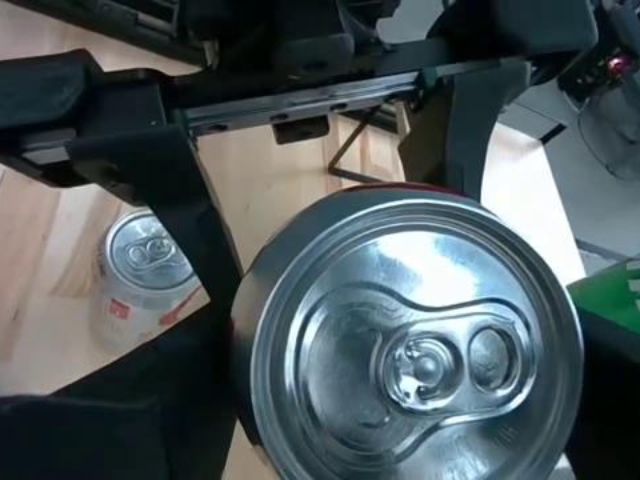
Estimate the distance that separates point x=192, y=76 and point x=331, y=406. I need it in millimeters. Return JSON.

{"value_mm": 103}

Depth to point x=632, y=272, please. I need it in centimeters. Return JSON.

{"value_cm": 27.9}

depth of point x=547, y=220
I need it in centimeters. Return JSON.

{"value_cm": 40.1}

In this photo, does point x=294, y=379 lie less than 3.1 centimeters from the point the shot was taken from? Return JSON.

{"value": false}

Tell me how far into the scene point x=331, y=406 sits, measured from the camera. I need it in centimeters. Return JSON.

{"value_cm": 6.5}

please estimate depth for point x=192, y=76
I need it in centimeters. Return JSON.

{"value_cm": 12.8}

